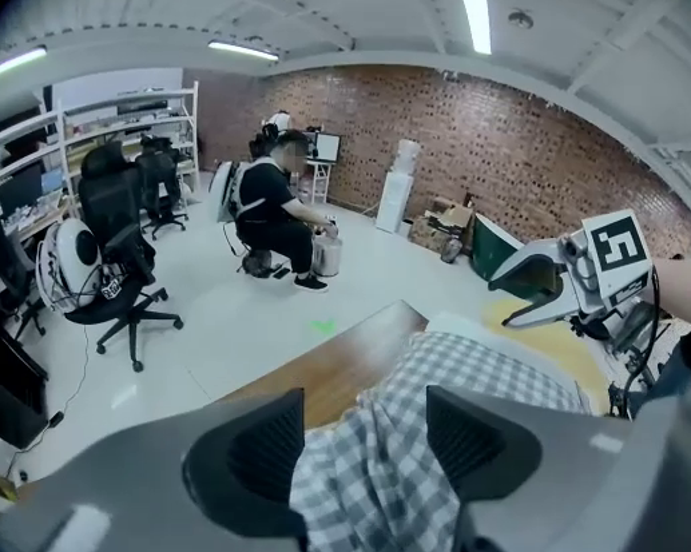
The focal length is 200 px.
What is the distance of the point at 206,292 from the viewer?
137.6cm

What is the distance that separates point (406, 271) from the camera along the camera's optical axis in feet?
6.49

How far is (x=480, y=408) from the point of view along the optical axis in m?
0.06

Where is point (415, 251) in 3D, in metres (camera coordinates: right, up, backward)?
(0.838, 0.301, -2.370)

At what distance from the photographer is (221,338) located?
110.3cm

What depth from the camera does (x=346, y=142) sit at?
2794mm

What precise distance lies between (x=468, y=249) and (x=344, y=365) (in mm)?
2636

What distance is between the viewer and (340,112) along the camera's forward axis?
2667 mm

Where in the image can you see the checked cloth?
(376,519)

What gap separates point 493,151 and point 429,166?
2.731 ft

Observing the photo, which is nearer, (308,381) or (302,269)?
(308,381)

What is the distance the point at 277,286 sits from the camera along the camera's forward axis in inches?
60.71

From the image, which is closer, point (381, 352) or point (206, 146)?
point (381, 352)

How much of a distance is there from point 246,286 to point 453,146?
108.49 inches

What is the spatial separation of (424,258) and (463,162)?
52.98 inches

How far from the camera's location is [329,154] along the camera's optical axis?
2807mm

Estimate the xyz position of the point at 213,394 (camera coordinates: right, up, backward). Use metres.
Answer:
(-0.673, -0.574, -0.839)

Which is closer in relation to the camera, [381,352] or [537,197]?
[381,352]
